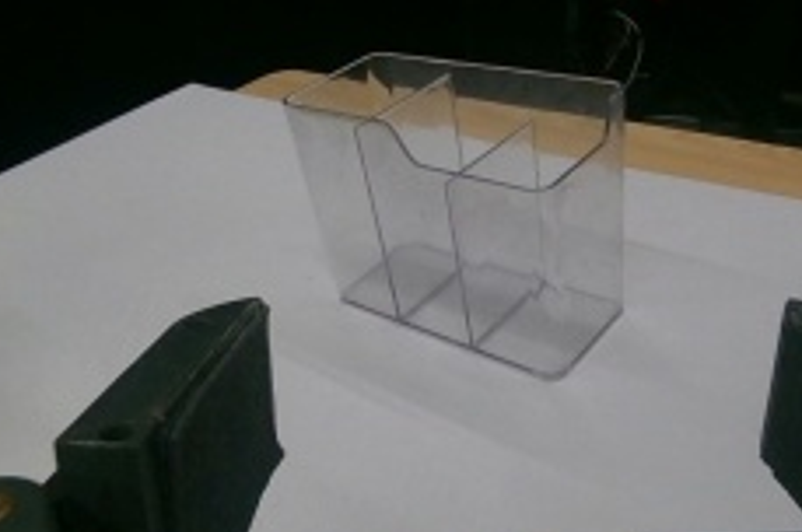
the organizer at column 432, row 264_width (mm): 135
